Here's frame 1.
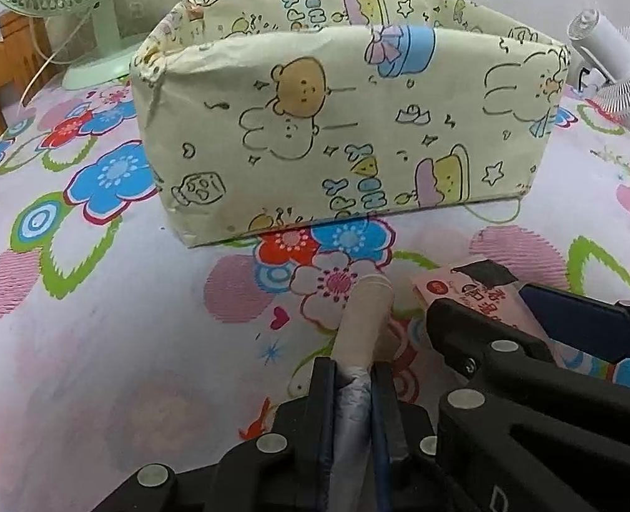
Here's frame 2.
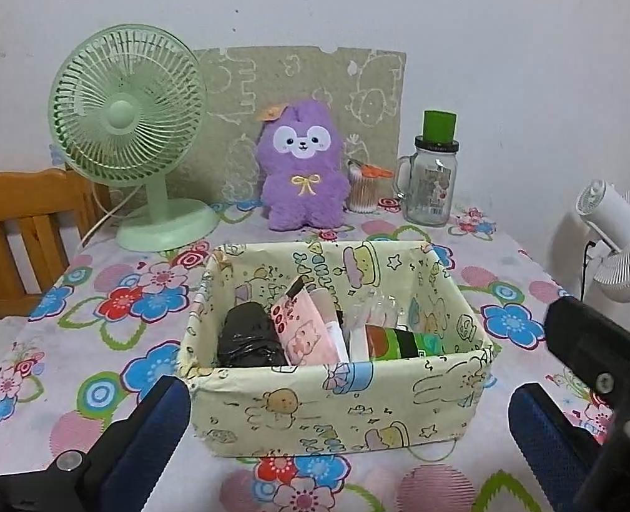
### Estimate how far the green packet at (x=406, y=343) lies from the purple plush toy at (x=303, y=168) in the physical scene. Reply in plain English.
371 mm

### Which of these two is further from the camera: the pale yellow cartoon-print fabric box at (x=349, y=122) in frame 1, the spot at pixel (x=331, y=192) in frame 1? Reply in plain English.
The spot at pixel (x=331, y=192) in frame 1, I'd say.

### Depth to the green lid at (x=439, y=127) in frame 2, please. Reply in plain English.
Roughly 548 mm from the viewpoint.

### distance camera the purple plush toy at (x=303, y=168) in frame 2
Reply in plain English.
It's roughly 575 mm from the lens.

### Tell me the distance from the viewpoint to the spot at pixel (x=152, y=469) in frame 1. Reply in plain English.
Somewhere near 68 mm.

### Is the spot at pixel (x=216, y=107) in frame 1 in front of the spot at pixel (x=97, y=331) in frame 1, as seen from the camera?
Yes.

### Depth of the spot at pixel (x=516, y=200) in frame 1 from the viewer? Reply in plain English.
I'd say 206 mm.

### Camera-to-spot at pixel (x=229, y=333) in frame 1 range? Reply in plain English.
Approximately 153 mm.

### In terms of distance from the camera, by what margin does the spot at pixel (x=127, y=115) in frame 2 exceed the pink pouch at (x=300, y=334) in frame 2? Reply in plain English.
Around 126 mm, I think.

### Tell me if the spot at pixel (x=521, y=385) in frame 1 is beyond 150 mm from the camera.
No.

